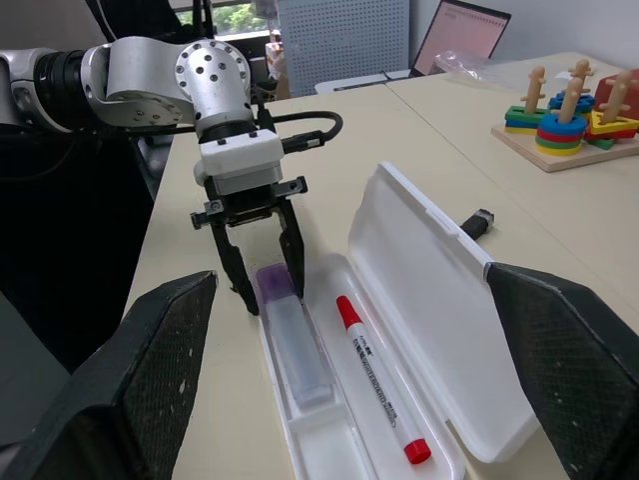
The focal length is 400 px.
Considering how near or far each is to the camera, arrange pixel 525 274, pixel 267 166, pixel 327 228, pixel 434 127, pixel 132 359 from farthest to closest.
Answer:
pixel 434 127 → pixel 327 228 → pixel 267 166 → pixel 525 274 → pixel 132 359

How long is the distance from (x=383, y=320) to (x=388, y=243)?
0.061 m

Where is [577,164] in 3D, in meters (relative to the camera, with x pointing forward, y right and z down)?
(0.490, 0.328, -0.098)

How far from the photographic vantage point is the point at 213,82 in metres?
0.301

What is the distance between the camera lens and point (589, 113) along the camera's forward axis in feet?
1.757

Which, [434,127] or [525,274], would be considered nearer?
[525,274]

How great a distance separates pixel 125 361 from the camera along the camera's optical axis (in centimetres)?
6.1

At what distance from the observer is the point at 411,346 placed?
0.282 metres

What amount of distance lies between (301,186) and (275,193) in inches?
0.83

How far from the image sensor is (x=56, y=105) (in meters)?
0.314

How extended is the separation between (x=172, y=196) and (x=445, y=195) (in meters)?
0.354

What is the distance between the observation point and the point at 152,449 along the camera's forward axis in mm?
64

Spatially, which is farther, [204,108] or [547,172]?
[547,172]

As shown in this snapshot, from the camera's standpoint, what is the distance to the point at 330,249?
39.6 cm

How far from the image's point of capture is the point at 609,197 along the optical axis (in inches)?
17.25

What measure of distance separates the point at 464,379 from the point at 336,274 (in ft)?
0.504

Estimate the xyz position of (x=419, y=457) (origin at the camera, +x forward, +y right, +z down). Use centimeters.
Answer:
(22.7, 6.0, 12.5)

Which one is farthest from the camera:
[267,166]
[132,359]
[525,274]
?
[267,166]

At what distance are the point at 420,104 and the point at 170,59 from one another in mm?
504

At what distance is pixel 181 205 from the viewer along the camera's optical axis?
50.4 cm

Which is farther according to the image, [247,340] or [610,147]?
[610,147]

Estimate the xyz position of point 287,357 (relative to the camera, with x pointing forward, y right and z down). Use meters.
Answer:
(0.294, -0.021, 0.086)

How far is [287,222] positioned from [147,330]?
0.244 m
